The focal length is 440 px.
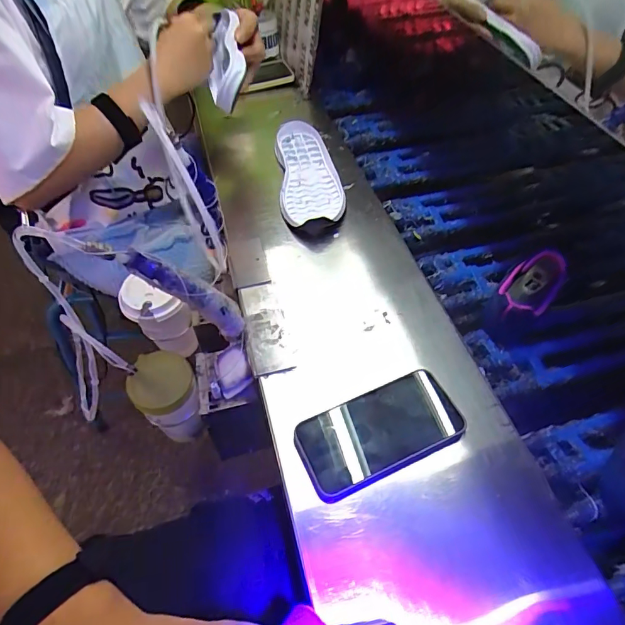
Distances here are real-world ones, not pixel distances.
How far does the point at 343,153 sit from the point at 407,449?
0.57 m

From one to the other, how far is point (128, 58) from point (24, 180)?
0.924ft

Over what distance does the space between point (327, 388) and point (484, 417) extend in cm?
17.3

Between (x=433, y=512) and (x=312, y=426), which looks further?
(x=433, y=512)

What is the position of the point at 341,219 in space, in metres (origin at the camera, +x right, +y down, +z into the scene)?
(0.043, -0.139, 0.649)

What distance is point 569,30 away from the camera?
0.71 metres

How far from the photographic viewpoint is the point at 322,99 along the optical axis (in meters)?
0.96

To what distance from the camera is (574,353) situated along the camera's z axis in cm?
55.8

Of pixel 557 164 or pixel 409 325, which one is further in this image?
pixel 557 164

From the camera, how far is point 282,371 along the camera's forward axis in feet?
1.62

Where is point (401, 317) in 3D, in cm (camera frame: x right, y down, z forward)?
(11.0, 0.6, 54.0)

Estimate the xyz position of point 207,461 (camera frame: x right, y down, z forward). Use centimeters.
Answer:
(-28.5, 40.5, 119.0)

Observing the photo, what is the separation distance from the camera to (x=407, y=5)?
53.20 inches

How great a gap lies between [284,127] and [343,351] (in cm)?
46.2

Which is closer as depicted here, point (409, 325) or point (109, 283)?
point (409, 325)

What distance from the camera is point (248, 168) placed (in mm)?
991

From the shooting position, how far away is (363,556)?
25.53 inches

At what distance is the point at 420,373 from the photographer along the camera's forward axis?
1.552ft

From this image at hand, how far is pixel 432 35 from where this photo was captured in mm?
1183

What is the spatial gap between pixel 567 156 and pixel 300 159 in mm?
518

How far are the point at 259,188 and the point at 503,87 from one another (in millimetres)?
599

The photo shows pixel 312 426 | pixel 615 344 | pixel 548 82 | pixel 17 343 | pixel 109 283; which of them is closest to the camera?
pixel 312 426

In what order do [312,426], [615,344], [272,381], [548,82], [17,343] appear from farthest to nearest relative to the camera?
[17,343] > [548,82] > [615,344] > [272,381] > [312,426]
